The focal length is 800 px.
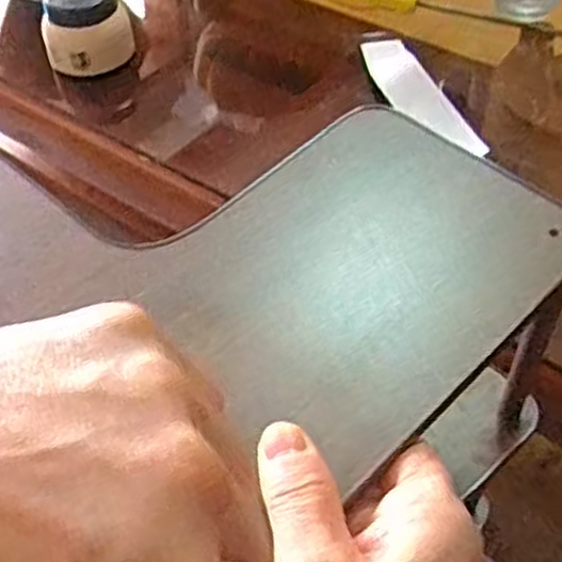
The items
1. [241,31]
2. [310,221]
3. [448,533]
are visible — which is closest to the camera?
[448,533]

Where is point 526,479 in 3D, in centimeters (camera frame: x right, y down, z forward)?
(23.0, 18.7, 75.3)

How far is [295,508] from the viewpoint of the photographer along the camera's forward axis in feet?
0.78

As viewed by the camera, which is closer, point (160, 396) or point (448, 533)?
point (160, 396)

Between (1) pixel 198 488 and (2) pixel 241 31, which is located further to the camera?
(2) pixel 241 31

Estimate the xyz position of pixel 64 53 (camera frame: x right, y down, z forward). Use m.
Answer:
(-0.212, -0.222, 0.781)

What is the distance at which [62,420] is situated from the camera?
0.534 feet

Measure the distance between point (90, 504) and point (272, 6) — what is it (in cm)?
87.5

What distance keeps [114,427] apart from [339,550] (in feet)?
0.31

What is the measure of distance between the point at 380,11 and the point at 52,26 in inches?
12.91

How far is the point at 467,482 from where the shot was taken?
0.41 m

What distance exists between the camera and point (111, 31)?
0.77 metres

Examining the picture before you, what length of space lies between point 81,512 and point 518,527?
680 millimetres

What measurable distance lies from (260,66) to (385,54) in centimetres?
25.2

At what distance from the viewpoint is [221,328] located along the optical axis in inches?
16.58

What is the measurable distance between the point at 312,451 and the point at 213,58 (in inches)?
32.08

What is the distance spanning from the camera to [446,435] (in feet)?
1.41

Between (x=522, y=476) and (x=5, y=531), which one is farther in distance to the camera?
(x=522, y=476)

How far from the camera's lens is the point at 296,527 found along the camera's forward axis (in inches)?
9.11

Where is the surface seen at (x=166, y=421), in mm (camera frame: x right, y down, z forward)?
(-24, 30, 166)

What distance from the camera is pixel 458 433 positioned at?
42.7cm

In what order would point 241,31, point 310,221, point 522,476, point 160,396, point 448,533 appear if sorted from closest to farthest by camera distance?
point 160,396
point 448,533
point 310,221
point 522,476
point 241,31

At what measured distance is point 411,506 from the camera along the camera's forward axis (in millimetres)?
248
